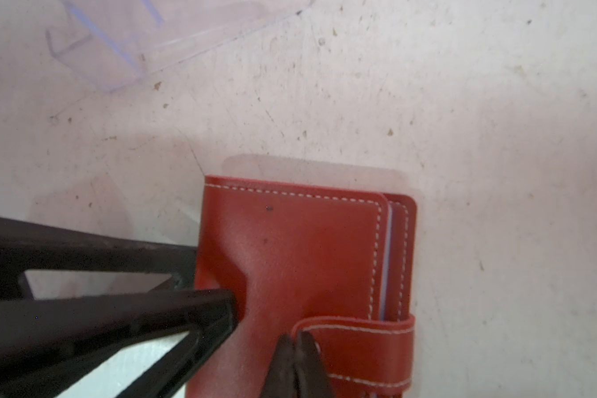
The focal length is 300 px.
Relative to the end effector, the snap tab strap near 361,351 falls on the right.
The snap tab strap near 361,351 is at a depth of 9.6 centimeters.
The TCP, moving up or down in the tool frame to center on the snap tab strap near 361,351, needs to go 0.2 centimeters down.
